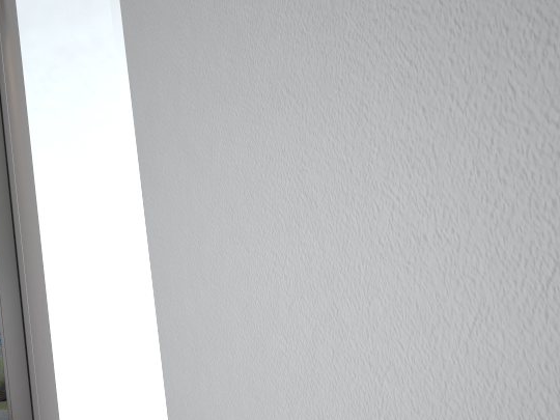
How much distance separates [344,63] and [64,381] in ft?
4.27

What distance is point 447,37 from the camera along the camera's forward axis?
0.22 metres

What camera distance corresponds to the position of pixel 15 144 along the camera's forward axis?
185 centimetres

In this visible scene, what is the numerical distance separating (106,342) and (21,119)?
43 centimetres

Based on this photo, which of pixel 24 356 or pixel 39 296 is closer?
pixel 39 296

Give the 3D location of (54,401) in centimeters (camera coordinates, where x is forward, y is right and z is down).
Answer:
(154, -38, 32)

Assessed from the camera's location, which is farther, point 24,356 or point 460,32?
point 24,356

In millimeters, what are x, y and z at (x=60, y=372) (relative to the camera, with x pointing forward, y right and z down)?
(1477, -352, 259)

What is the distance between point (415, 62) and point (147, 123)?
34 centimetres

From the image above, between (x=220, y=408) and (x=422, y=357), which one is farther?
(x=220, y=408)

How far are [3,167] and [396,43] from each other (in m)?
2.07

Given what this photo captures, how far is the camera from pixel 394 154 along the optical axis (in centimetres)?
25

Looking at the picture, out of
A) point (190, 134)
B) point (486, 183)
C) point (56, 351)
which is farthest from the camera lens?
point (56, 351)

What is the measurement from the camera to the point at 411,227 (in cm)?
25

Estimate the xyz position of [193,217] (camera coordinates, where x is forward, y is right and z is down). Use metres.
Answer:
(0.47, -0.05, 0.00)

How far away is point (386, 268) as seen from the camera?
0.27 meters

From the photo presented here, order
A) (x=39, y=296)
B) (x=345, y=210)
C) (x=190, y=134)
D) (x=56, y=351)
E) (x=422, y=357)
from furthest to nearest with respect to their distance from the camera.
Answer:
(x=39, y=296) → (x=56, y=351) → (x=190, y=134) → (x=345, y=210) → (x=422, y=357)

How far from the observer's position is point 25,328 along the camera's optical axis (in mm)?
2186

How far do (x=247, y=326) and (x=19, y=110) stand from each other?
4.37ft

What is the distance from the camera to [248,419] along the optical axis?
0.42 meters

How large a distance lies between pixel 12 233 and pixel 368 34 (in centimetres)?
205

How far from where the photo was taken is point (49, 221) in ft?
4.81

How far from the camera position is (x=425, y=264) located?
24 cm
